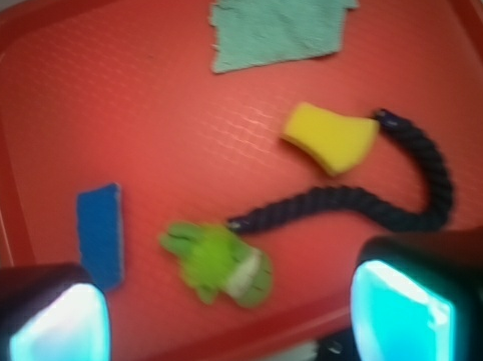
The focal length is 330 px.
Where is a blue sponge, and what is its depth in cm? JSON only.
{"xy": [98, 207], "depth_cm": 23.2}
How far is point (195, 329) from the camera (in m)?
0.227
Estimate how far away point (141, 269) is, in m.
0.235
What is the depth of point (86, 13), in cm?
26.9
